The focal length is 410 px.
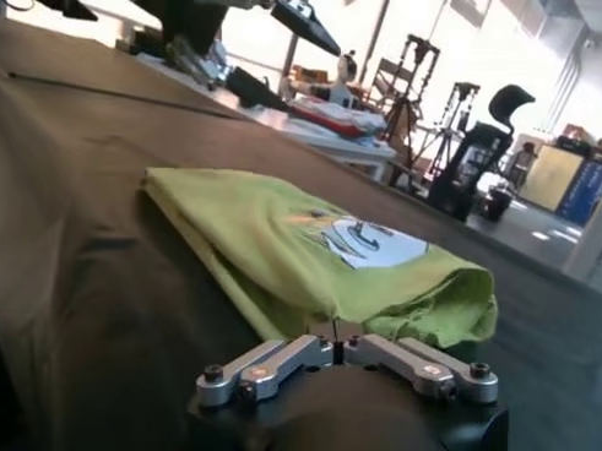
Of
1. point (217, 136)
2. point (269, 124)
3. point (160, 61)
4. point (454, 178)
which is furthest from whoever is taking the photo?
point (454, 178)

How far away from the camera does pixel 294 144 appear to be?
0.887 metres

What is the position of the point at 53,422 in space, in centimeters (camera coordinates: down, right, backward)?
(8.4, -10.5, -17.2)

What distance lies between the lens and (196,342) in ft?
0.756

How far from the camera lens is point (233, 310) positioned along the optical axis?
0.875ft

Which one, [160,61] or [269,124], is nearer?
[269,124]

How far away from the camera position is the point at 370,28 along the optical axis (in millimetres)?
4978

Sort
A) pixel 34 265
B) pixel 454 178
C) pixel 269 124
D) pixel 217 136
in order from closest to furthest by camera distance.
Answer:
1. pixel 34 265
2. pixel 217 136
3. pixel 269 124
4. pixel 454 178

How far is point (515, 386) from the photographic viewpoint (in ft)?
0.922

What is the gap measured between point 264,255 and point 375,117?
1.193m

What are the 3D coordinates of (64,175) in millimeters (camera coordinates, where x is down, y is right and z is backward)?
(-45, -215, -373)

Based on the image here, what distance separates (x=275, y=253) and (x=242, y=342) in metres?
0.064

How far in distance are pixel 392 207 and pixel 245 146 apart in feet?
0.953

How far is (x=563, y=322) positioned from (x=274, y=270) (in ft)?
1.088

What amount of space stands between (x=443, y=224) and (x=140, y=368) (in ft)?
1.738

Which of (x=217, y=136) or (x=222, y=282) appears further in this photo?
(x=217, y=136)

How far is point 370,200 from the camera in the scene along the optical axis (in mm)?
639

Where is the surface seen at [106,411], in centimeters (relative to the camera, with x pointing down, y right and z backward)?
(8.0, -8.4, -17.5)

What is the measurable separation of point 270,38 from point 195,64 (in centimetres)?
419.8

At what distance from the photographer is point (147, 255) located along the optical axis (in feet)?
0.975

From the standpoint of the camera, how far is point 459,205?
2087 millimetres

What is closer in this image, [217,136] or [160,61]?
[217,136]

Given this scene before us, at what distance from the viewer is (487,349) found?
31.6 cm
